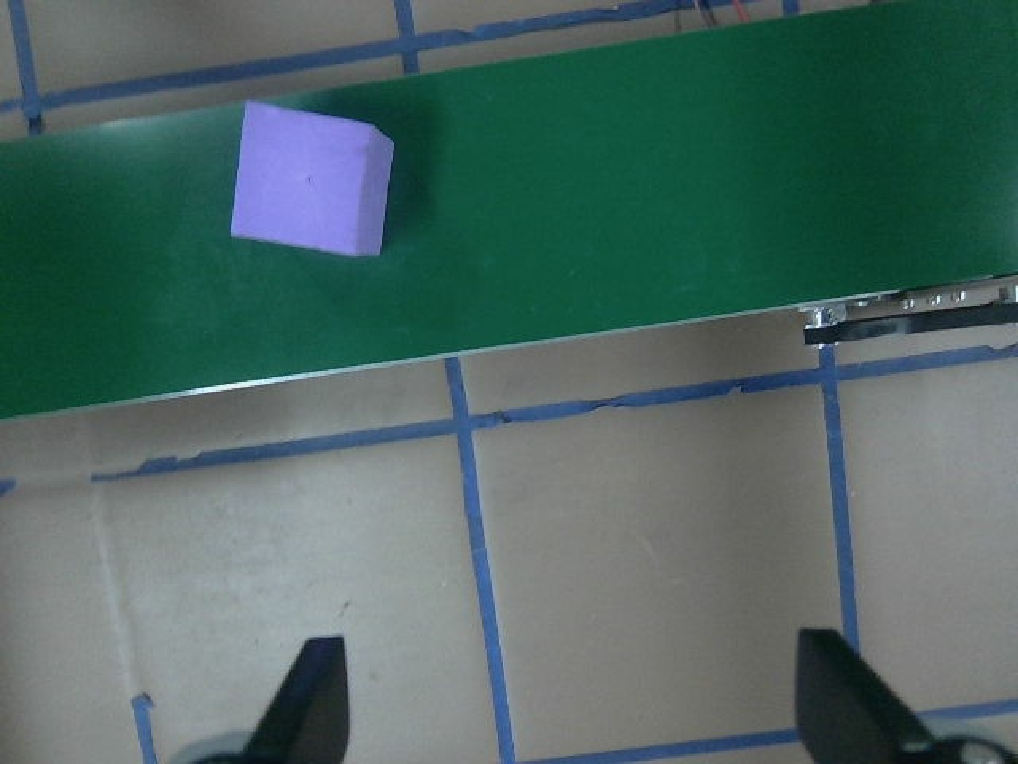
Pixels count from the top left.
- Grasp planning: width of the purple block at 312,171?
- 0.068 meters
